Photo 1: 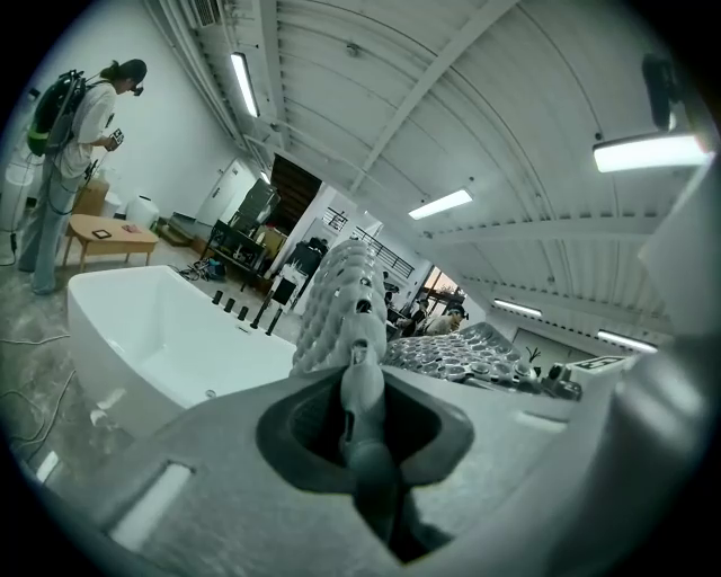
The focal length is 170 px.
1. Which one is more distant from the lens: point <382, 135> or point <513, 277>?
point <513, 277>
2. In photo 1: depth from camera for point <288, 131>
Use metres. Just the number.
2.30
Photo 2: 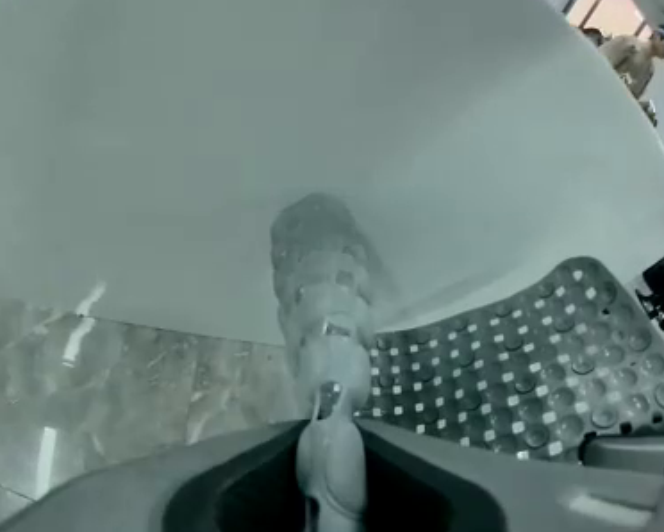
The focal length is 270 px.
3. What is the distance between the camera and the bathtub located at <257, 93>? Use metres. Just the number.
0.16
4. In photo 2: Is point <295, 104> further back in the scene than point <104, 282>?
nope
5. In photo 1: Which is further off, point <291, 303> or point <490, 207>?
point <291, 303>
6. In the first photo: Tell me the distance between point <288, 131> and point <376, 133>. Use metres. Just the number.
1.83
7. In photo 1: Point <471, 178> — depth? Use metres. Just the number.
1.56
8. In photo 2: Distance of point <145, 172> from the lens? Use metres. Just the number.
0.19
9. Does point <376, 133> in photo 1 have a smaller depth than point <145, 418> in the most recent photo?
nope
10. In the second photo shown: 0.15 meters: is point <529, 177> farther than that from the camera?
yep
